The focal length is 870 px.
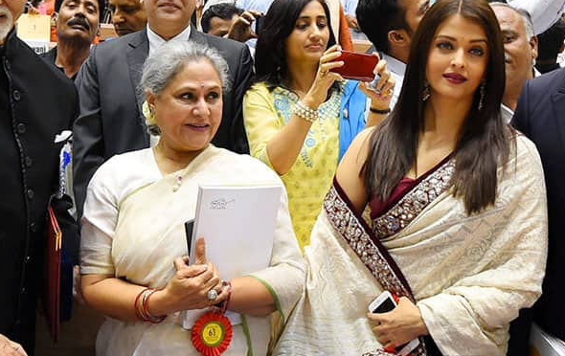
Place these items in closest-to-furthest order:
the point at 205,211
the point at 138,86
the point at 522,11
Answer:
the point at 205,211 → the point at 138,86 → the point at 522,11

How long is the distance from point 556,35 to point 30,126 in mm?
2684

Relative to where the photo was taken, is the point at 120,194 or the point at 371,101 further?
the point at 371,101

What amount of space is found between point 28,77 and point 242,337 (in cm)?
76

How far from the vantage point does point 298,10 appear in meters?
2.53

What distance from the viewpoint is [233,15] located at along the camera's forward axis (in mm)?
4421

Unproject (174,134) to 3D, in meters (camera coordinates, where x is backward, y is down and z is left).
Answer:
(-2.02, -0.10, 0.25)

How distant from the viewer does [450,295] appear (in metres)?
1.86

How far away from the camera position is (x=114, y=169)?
6.67ft

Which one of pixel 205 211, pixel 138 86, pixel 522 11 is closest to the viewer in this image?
pixel 205 211

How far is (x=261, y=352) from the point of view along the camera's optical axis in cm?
205

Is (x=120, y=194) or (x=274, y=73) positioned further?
(x=274, y=73)

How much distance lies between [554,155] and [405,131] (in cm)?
34

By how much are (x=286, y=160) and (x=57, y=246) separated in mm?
693

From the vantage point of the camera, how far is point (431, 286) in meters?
1.90

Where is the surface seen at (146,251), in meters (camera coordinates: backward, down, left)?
(-1.93, 0.16, 0.30)

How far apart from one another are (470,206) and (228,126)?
2.79 ft

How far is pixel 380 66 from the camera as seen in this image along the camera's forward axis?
90.1 inches

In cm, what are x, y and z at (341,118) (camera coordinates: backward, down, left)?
(-254, -18, -17)

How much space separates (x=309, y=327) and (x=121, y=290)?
44cm

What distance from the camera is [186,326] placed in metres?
1.95

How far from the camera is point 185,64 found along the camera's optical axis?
2015 mm
